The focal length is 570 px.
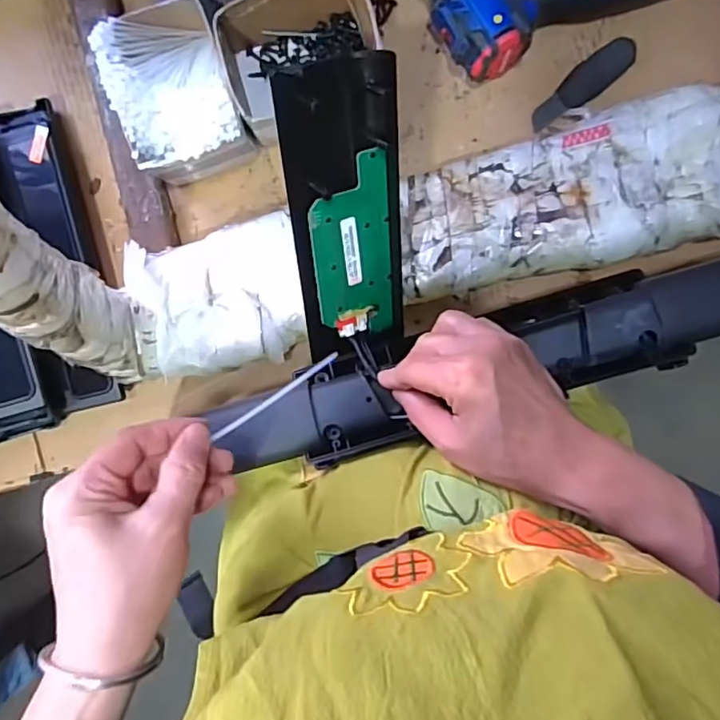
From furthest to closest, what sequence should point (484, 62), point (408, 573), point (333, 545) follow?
point (484, 62) → point (333, 545) → point (408, 573)

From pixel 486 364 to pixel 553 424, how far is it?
49 millimetres

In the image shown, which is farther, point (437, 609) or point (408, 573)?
point (408, 573)

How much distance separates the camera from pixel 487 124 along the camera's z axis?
0.490 meters

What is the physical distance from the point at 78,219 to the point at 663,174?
503 mm

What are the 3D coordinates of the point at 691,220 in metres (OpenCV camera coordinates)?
(0.257, -0.111, 0.448)

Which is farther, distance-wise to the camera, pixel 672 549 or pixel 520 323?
pixel 520 323

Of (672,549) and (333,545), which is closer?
(672,549)

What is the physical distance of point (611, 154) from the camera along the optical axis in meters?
0.456

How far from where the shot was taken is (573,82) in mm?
482

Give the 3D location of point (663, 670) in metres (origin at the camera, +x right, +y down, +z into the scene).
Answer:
(0.088, 0.089, 0.181)

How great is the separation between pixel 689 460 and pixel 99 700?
1894 mm

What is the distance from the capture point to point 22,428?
1.660ft

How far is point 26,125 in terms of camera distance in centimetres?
48.1

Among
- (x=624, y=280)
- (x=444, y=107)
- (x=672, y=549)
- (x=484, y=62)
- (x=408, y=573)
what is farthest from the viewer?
(x=444, y=107)

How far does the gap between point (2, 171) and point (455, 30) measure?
40.7 centimetres

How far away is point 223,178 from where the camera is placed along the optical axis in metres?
0.501

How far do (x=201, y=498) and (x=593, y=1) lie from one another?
1.561 ft

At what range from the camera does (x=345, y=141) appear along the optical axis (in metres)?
0.328

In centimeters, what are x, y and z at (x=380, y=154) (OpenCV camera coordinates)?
(1.2, -12.6, 33.7)

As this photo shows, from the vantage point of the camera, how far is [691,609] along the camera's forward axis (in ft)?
0.657

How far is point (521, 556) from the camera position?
9.03 inches

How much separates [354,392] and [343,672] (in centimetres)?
20.7
